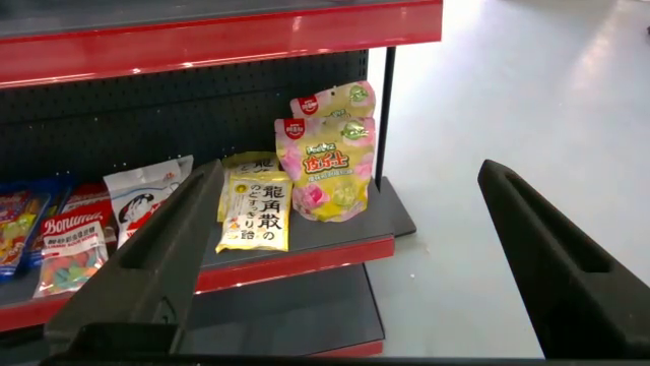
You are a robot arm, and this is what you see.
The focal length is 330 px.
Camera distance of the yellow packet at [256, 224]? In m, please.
0.630 m
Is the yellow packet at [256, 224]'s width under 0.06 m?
No
